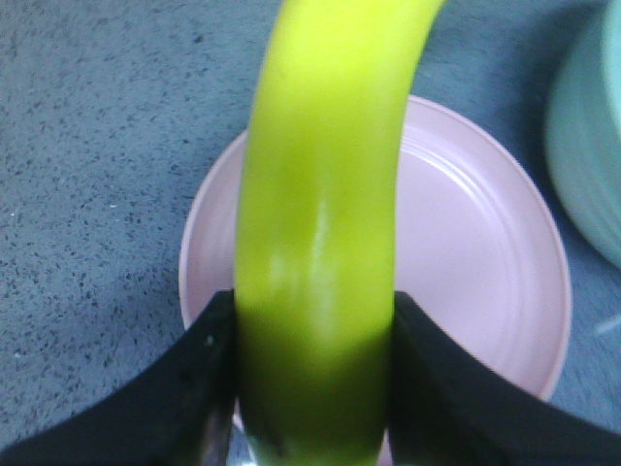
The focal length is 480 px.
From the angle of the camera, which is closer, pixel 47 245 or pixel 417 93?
pixel 47 245

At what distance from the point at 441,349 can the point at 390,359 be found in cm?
1.7

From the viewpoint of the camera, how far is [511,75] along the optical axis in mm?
312

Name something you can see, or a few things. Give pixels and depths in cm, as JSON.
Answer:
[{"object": "pink plate", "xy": [486, 282], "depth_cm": 26.4}]

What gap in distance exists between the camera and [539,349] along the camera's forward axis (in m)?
0.25

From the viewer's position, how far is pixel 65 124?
0.24m

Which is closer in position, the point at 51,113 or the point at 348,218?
the point at 348,218

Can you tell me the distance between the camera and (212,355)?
0.08 meters

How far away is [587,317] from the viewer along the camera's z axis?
27.6 centimetres

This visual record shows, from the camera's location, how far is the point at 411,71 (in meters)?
0.11

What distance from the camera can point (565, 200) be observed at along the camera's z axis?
9.93 inches

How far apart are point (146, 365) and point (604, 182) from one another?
0.22 metres

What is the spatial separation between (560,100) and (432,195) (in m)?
0.08

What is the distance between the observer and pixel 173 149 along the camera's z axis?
0.827ft

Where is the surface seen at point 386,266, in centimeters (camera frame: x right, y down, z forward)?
(1.7, 1.2, 10.5)

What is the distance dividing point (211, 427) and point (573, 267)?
27.0 centimetres

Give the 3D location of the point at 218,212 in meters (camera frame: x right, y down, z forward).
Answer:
(-0.046, -0.001, 0.236)
